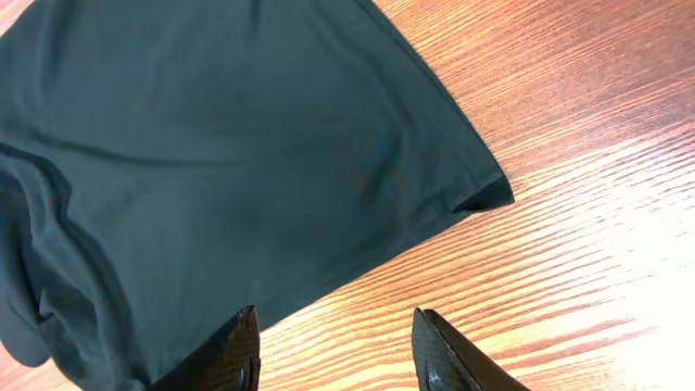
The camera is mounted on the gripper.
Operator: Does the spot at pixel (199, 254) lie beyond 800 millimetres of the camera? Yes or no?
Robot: No
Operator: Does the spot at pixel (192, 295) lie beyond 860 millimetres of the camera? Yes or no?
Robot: No
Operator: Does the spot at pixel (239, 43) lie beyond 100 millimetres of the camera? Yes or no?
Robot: Yes
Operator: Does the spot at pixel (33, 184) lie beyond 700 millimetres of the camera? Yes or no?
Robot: No
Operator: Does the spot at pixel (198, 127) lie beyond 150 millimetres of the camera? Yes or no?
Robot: Yes
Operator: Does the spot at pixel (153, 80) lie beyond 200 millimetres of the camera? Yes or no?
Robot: Yes
